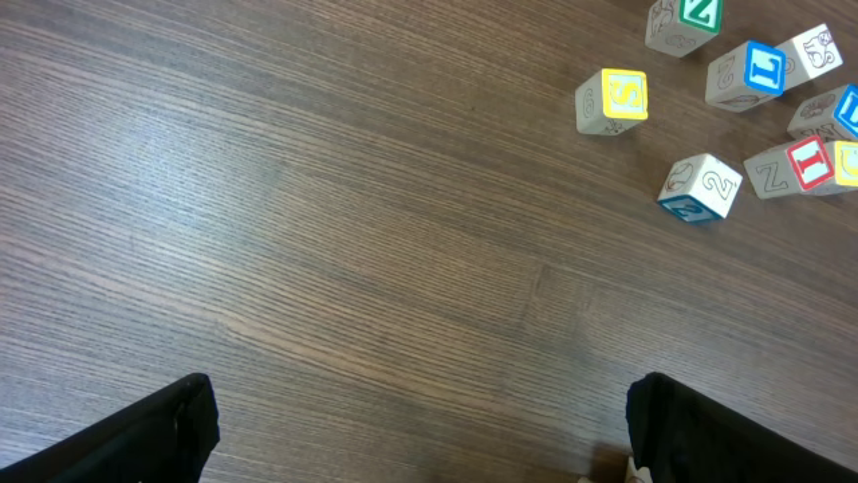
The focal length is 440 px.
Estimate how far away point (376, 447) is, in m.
0.241
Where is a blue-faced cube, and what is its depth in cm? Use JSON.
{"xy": [700, 189], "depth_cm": 26.0}
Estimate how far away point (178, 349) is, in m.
0.226
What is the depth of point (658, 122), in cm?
29.3
